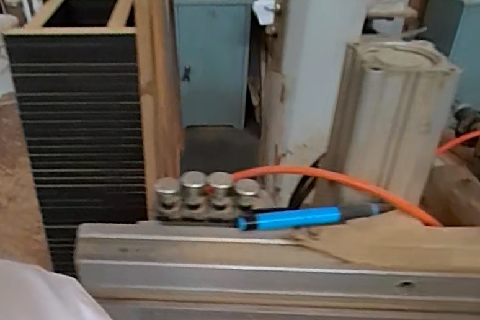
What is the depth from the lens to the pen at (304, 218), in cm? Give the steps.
Edges: (235, 223), (391, 210)
Actual span parallel to the image plane ≈ 12.4 cm
Apparent span = √((391 - 235)² + (223 - 210)²) = 157 px
Focal length ≈ 460 px
Depth = focal length × actual span / apparent span = 460 × 12.4 / 157 = 36.3 cm
